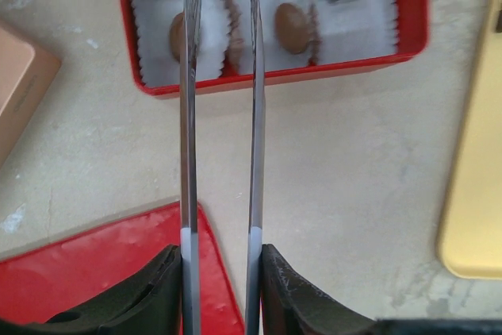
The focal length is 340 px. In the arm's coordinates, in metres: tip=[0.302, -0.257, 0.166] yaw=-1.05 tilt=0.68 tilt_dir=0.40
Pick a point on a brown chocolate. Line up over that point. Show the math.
Brown chocolate: pixel (293, 25)
Where the gripper would land: (213, 194)
Error right in the picture ≈ 0.060 m
Error up in the picture ≈ 0.132 m
Picture right, in the arm's axes = (cos(yaw), sin(yaw)) = (cos(-1.05), sin(-1.05)) = (0.498, -0.867)
Picture up, in the arm's axes = (-sin(yaw), cos(yaw)) = (0.867, 0.498)
Move = error right × picture right + error up × picture up = 0.060 × (0.498, -0.867) + 0.132 × (0.867, 0.498) = (0.144, 0.014) m
Target = tip + move = (0.302, -0.257) + (0.144, 0.014) = (0.446, -0.243) m
Distance to move = √(0.144² + 0.014²) = 0.145 m
Lined up before the move (within 0.02 m)? 0.145 ≥ 0.02, so no
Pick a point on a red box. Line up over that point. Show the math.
Red box: pixel (414, 19)
Where the gripper would land: (213, 194)
Error right in the picture ≈ 0.139 m
Error up in the picture ≈ 0.132 m
Picture right, in the arm's axes = (cos(yaw), sin(yaw)) = (cos(-1.05), sin(-1.05)) = (0.498, -0.867)
Picture up, in the arm's axes = (-sin(yaw), cos(yaw)) = (0.867, 0.498)
Move = error right × picture right + error up × picture up = 0.139 × (0.498, -0.867) + 0.132 × (0.867, 0.498) = (0.184, -0.055) m
Target = tip + move = (0.302, -0.257) + (0.184, -0.055) = (0.486, -0.312) m
Distance to move = √(0.184² + (-0.055)²) = 0.192 m
Lined up before the move (within 0.02 m)? 0.192 ≥ 0.02, so no
